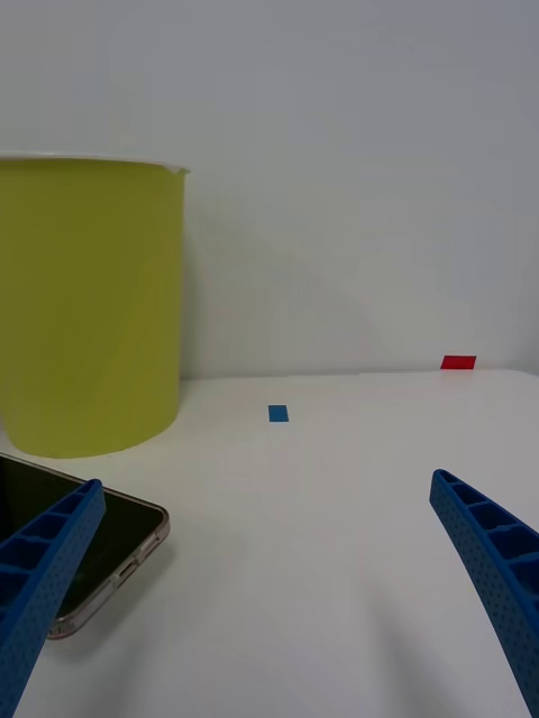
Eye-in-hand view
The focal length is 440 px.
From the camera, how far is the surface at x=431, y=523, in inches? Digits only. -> 11.4
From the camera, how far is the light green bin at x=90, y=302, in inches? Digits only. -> 12.8
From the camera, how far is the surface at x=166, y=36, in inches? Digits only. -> 16.4
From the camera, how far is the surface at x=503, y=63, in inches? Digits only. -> 17.9
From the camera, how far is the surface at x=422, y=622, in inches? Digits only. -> 8.6
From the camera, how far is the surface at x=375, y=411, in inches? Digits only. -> 17.8
